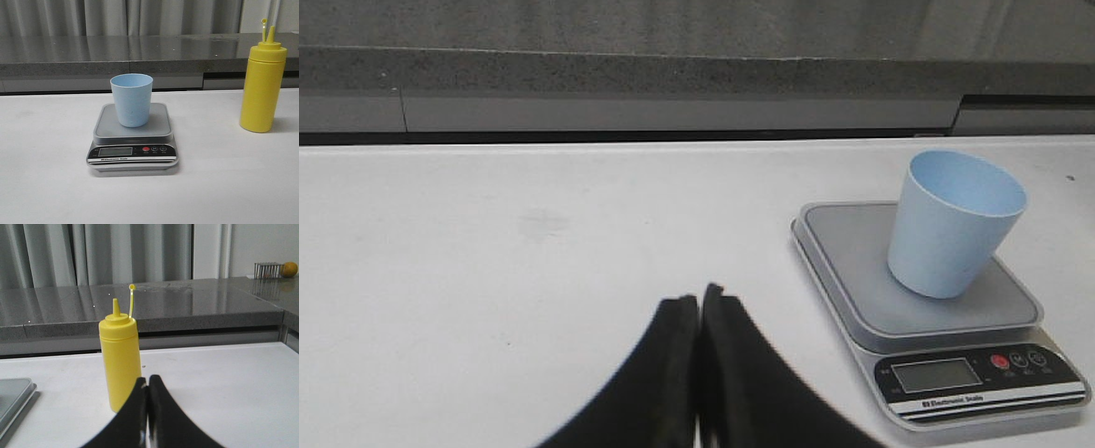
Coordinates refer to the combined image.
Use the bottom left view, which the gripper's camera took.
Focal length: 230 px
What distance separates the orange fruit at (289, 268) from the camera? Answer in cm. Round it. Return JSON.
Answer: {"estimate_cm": 103}
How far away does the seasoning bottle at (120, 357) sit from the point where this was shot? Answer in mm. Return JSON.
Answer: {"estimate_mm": 362}
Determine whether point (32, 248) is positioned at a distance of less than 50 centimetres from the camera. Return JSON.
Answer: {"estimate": false}
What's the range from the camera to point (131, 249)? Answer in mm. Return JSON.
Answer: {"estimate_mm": 1144}
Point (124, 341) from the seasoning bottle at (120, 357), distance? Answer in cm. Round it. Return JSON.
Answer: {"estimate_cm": 3}
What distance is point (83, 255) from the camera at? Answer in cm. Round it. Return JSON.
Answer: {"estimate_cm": 114}
